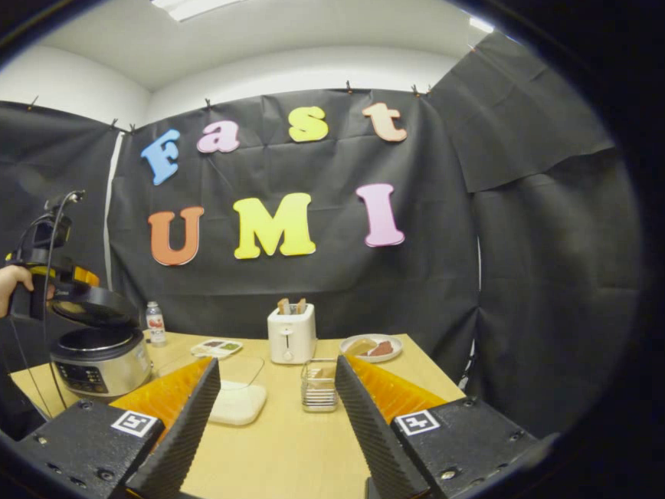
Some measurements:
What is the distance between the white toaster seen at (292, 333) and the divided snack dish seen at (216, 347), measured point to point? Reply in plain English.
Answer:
Close to 32.3 centimetres.
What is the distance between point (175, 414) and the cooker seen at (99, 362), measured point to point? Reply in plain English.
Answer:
Close to 47.0 centimetres.
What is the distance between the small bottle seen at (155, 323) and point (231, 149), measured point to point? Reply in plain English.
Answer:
Close to 97.3 centimetres.
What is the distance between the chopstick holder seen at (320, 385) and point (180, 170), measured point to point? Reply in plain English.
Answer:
Close to 125.0 centimetres.
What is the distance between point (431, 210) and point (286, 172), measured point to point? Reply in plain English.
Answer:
Close to 68.7 centimetres.
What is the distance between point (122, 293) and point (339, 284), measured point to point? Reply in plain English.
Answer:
Close to 110.8 centimetres.
